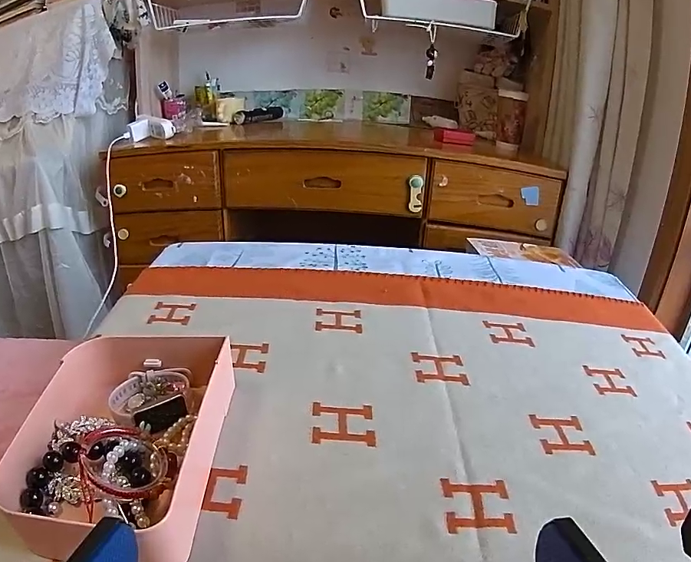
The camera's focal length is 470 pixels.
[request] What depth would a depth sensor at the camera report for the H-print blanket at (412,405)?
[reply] 0.354 m
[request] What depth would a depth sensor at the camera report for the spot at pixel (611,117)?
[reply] 0.952 m
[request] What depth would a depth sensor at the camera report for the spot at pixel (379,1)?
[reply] 1.173 m
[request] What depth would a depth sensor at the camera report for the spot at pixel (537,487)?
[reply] 0.280 m
